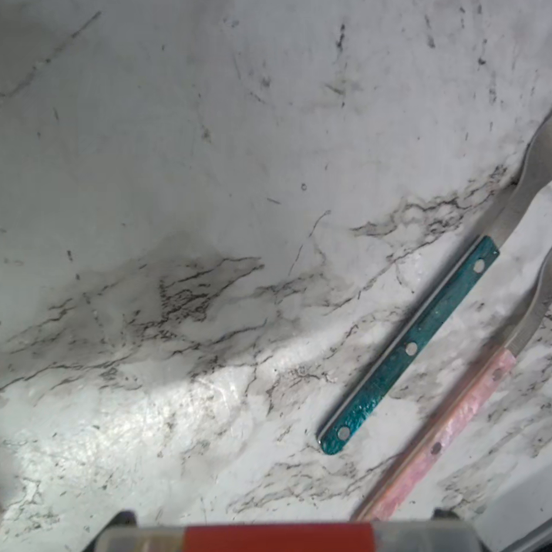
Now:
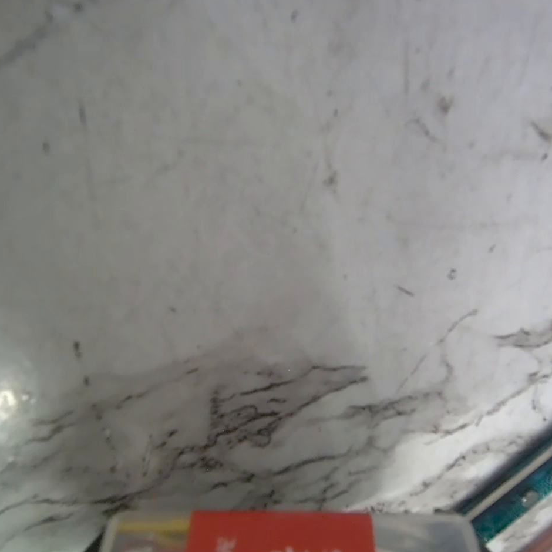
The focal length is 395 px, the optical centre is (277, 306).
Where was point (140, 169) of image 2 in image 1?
[91, 141]
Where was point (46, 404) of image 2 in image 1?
[55, 294]
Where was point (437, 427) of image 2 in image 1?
[328, 302]
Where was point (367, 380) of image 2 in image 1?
[264, 267]
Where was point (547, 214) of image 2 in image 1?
[357, 141]
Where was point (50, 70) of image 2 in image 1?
[36, 93]
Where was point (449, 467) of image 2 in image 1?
[347, 334]
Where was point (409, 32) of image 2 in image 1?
[231, 45]
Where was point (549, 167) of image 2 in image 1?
[348, 110]
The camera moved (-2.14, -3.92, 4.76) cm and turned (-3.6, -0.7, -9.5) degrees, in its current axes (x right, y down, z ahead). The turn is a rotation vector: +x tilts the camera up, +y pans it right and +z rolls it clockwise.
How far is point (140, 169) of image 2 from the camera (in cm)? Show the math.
Match in image 1: (91, 141)
Lens distortion: small, but non-square pixels can throw off triangulation
Depth ≈ 6.3 cm
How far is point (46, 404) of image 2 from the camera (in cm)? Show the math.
Match in image 1: (55, 294)
Lens distortion: small
With the camera's turn undone = (55, 294) rotated by (3.6, 0.7, 9.5) degrees = (67, 233)
Parallax in y = 233 - 404 = -171 px
Pixels from centre = 233 - 306 = -73 px
Depth = (focal length · move down - pixels from centre · move ahead) / parallax = (395 · (-3.92) - (-73) · 4.76) / (-171) = (-1548.4 - (-347.48)) / (-171) = -1200.92 / (-171) = 7.0 cm
